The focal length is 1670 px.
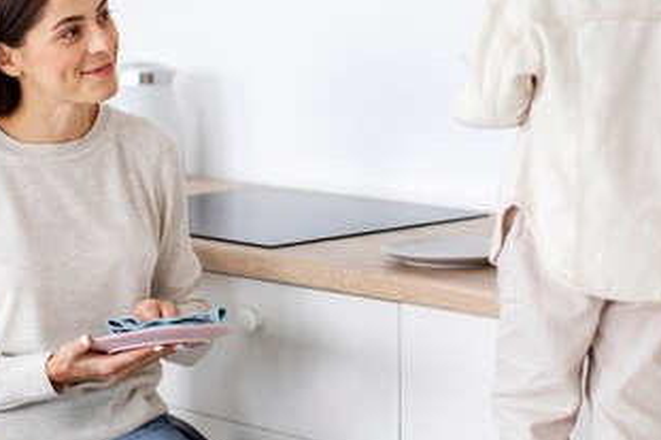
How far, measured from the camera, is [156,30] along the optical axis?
3.35 meters

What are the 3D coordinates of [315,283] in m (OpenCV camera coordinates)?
(-0.02, 0.09, 2.34)

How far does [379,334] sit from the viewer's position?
228cm

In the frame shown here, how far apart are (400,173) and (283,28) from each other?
38 centimetres

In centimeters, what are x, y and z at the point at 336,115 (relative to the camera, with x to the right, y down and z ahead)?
(1, -19, 304)

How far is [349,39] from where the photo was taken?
9.82ft

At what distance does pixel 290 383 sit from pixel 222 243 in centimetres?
24

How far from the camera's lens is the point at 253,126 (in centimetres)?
319

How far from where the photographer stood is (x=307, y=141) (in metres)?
3.10

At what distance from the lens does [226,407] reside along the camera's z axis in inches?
98.9

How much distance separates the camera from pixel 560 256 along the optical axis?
1880mm

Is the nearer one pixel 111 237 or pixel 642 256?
pixel 642 256

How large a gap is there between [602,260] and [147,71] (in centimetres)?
144

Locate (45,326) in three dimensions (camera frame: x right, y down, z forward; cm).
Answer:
(-36, 13, 214)

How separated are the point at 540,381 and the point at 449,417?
286 millimetres

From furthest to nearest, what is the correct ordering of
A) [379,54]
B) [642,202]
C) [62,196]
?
1. [379,54]
2. [62,196]
3. [642,202]

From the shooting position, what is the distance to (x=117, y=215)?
7.30 feet

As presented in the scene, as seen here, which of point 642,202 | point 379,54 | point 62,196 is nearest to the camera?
point 642,202

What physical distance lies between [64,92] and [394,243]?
52cm

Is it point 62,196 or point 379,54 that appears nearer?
point 62,196

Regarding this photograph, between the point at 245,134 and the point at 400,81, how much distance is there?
1.35 ft

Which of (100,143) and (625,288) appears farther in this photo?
(100,143)

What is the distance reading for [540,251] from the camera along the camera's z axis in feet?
6.25
